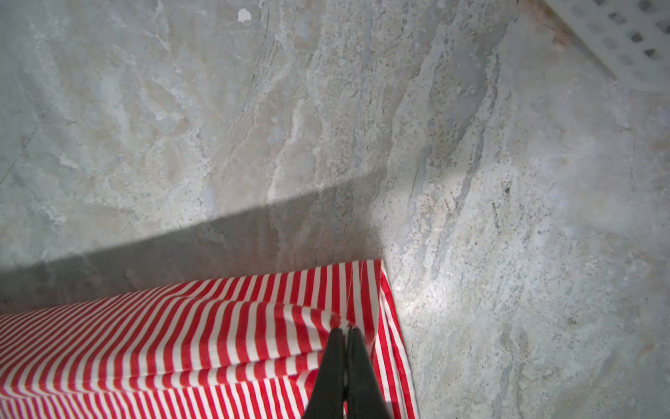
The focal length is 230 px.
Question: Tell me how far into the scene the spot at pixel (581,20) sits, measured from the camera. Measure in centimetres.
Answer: ~12 centimetres.

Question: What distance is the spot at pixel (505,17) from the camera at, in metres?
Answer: ~0.13 metres.

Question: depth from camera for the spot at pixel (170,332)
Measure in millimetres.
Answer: ~140 millimetres.

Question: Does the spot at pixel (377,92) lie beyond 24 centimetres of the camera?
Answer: No.

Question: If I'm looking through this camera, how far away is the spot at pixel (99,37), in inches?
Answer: ~6 inches.

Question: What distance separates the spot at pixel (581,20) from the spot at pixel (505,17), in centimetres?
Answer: ~4 centimetres.

